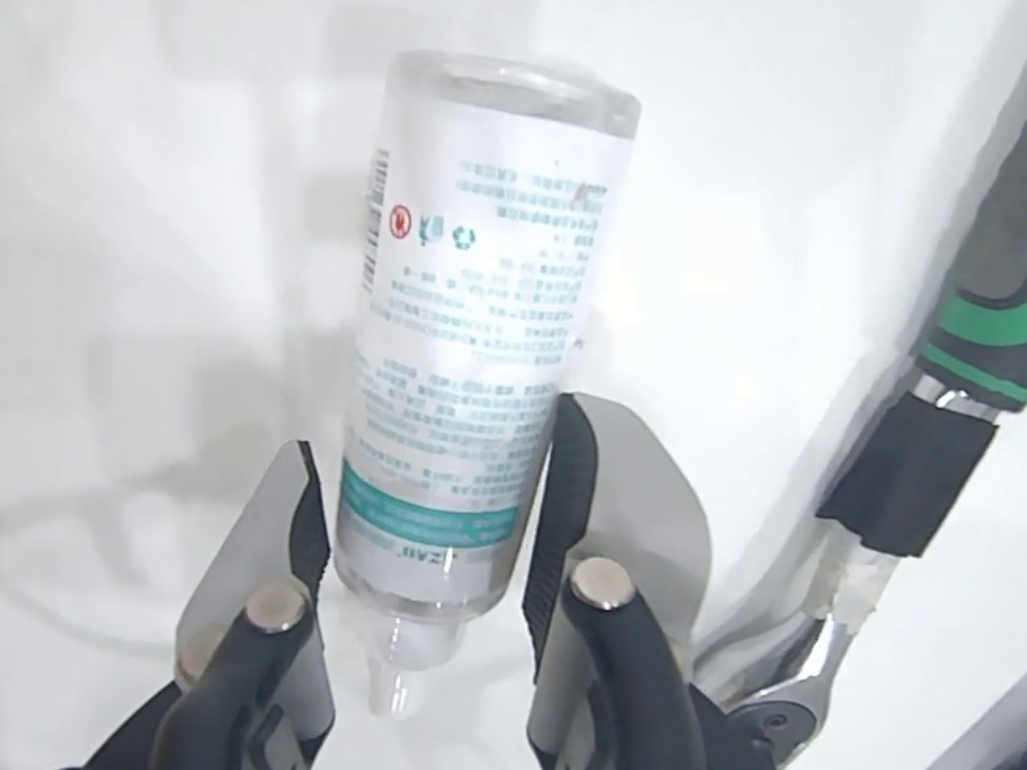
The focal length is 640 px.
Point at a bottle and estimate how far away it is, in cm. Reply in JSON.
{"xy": [500, 165], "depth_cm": 8.2}
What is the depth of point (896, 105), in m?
0.116
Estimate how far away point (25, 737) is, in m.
0.202
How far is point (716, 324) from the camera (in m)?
0.136
